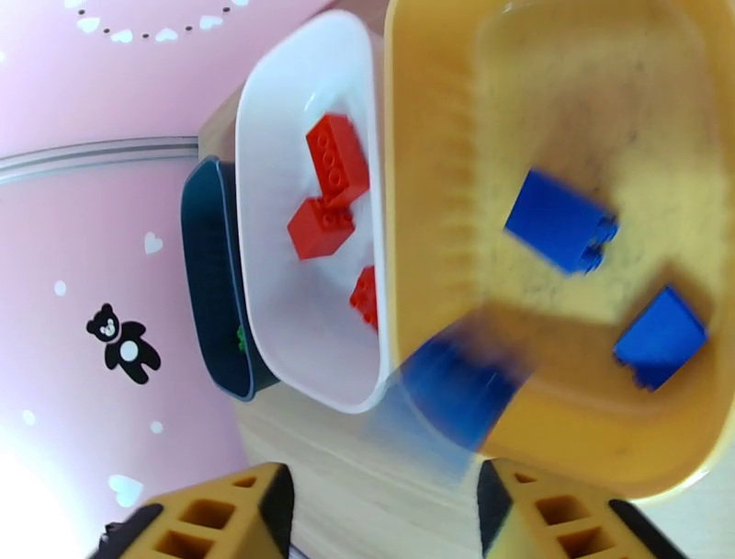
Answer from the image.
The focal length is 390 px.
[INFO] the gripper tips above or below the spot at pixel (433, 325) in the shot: below
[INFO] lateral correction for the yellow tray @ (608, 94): 11 cm to the right
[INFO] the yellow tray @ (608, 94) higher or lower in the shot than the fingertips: higher
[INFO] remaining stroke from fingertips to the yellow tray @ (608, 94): 11 cm
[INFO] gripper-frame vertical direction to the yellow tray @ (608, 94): up
